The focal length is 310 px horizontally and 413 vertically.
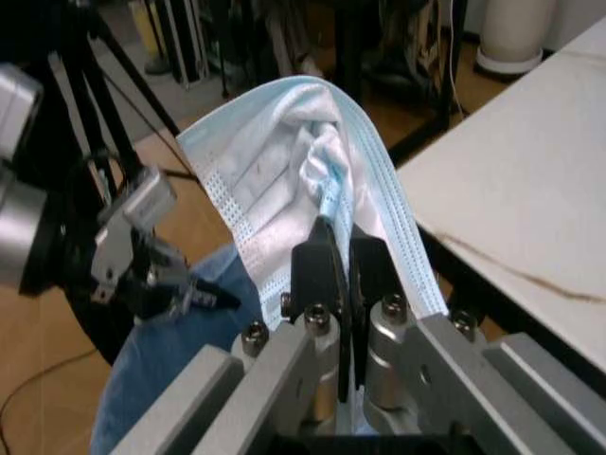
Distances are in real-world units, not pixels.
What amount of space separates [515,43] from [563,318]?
88.46 inches

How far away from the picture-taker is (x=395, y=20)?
196.6 centimetres

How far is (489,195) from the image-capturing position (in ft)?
1.047

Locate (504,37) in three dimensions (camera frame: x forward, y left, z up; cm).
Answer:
(194.0, -129.2, 90.2)

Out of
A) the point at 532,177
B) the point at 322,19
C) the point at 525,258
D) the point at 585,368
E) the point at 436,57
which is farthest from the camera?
the point at 322,19

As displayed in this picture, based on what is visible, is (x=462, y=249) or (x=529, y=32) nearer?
(x=462, y=249)

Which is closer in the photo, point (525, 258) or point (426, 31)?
point (525, 258)

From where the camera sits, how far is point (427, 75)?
1987 millimetres

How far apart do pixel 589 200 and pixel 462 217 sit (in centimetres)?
12.1

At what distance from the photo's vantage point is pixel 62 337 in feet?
4.182

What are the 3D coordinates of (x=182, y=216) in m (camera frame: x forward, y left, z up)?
(1.660, 0.650, 0.040)

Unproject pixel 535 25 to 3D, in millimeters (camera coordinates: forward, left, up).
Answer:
(1869, -1435, 923)

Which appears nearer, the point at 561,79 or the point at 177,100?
the point at 561,79

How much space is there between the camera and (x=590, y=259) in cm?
25.9

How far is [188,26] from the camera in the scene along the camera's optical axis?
2.662 metres

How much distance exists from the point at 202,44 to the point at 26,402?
7.795ft

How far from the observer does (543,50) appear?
2127 mm

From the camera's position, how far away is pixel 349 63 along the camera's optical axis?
1.233 m

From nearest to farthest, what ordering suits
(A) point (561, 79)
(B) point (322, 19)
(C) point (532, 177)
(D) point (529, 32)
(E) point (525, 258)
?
(E) point (525, 258), (C) point (532, 177), (A) point (561, 79), (D) point (529, 32), (B) point (322, 19)

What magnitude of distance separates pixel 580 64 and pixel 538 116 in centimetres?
14.9

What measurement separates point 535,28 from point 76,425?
2.784 m

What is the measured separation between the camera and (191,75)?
278.6 centimetres

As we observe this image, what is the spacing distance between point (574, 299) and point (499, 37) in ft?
7.315
